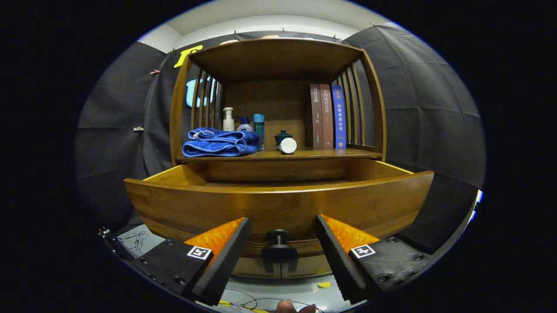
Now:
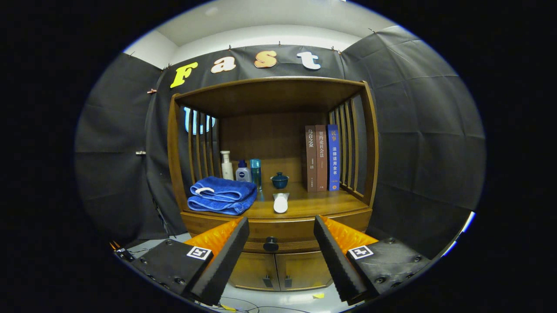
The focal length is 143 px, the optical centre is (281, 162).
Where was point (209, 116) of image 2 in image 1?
[215, 80]
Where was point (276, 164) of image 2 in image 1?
[279, 125]
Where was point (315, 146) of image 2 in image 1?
[320, 102]
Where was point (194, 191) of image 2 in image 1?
[191, 135]
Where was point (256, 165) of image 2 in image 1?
[259, 119]
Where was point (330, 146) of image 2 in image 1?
[335, 103]
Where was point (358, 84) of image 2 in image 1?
[357, 48]
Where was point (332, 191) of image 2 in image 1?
[339, 148]
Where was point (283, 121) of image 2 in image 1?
[287, 87]
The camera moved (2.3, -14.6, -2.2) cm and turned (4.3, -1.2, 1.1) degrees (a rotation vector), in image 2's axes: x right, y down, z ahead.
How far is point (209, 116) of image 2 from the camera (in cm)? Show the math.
In image 1: (215, 80)
Lens distortion: too large to triangulate
Depth ≈ 53.0 cm
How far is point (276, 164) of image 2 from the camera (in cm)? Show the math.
In image 1: (279, 125)
Lens distortion: too large to triangulate
Depth ≈ 66.5 cm
